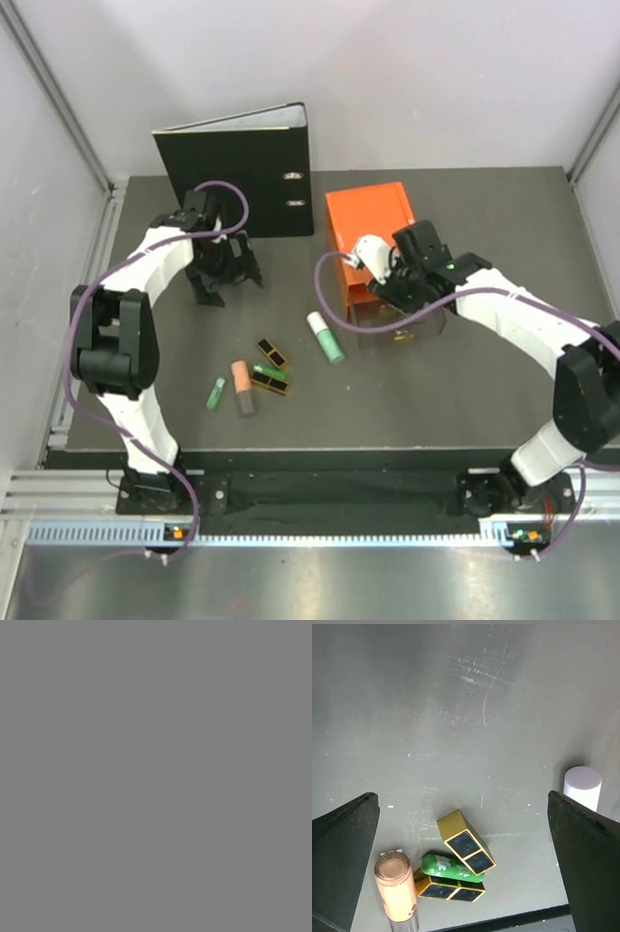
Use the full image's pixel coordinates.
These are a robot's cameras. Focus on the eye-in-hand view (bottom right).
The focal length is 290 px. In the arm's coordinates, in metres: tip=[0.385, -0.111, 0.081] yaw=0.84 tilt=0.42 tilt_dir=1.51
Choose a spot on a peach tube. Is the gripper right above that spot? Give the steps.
Peach tube: pixel (397, 887)
Spot straight below the gripper: (431, 738)
Gap right in the image ≈ -0.043 m
Gap up in the image ≈ -0.122 m
Image right, in the arm's axes = (cos(yaw), sin(yaw)) = (cos(0.84), sin(0.84)) = (0.667, 0.745)
Image up, in the arm's axes = (-sin(yaw), cos(yaw)) = (-0.745, 0.667)
Move = gap right × image right + gap up × image up = -0.043 × (0.667, 0.745) + (-0.122) × (-0.745, 0.667) = (0.062, -0.113) m
Goal = tip + move = (0.385, -0.111) + (0.062, -0.113) = (0.447, -0.224) m
Distance to move = √(0.062² + (-0.113)²) = 0.129 m
Lined up (within 0.02 m)? 0.129 ≥ 0.02, so no
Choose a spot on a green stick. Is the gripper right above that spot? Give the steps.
Green stick: pixel (452, 868)
Spot straight below the gripper: (431, 738)
Gap right in the image ≈ 0.009 m
Gap up in the image ≈ -0.139 m
Image right, in the arm's axes = (cos(yaw), sin(yaw)) = (cos(0.84), sin(0.84)) = (0.667, 0.745)
Image up, in the arm's axes = (-sin(yaw), cos(yaw)) = (-0.745, 0.667)
Move = gap right × image right + gap up × image up = 0.009 × (0.667, 0.745) + (-0.139) × (-0.745, 0.667) = (0.110, -0.086) m
Goal = tip + move = (0.385, -0.111) + (0.110, -0.086) = (0.495, -0.197) m
Distance to move = √(0.110² + (-0.086)²) = 0.140 m
Lined up (within 0.02 m)? 0.140 ≥ 0.02, so no
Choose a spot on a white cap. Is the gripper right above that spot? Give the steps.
White cap: pixel (583, 786)
Spot straight below the gripper: (431, 738)
Gap right in the image ≈ 0.122 m
Gap up in the image ≈ -0.058 m
Image right, in the arm's axes = (cos(yaw), sin(yaw)) = (cos(0.84), sin(0.84)) = (0.667, 0.745)
Image up, in the arm's axes = (-sin(yaw), cos(yaw)) = (-0.745, 0.667)
Move = gap right × image right + gap up × image up = 0.122 × (0.667, 0.745) + (-0.058) × (-0.745, 0.667) = (0.125, 0.052) m
Goal = tip + move = (0.385, -0.111) + (0.125, 0.052) = (0.510, -0.059) m
Distance to move = √(0.125² + 0.052²) = 0.135 m
Lined up (within 0.02 m)? 0.135 ≥ 0.02, so no
